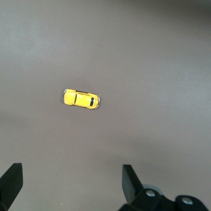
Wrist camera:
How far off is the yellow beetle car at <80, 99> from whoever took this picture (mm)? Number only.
496

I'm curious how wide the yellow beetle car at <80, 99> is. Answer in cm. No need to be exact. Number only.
4

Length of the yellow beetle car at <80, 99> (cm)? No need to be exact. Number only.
11

